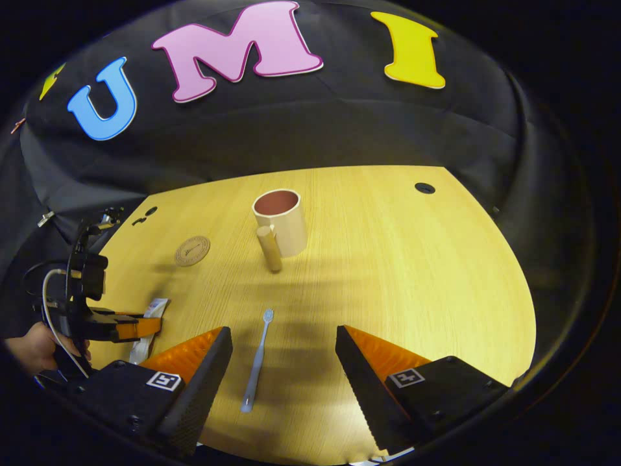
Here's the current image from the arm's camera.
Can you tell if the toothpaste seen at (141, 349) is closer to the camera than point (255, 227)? yes
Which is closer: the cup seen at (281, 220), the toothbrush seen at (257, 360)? toothbrush
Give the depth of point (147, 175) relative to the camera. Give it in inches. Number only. 20.9
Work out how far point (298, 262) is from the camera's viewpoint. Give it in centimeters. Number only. 33.8
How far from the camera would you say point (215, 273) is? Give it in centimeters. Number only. 33.7
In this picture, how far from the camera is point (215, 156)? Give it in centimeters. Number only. 51.4
